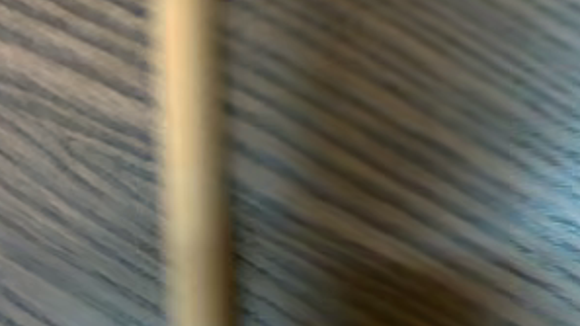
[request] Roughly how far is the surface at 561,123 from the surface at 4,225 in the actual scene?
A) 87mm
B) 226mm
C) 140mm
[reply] A
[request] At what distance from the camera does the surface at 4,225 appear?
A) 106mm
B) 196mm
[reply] A
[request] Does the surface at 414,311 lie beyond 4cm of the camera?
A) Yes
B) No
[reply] A
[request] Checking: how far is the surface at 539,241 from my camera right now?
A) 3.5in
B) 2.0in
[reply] A
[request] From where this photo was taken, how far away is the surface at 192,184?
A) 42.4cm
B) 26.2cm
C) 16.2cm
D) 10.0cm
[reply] D
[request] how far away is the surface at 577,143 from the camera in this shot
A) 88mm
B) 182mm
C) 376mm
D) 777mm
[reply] A
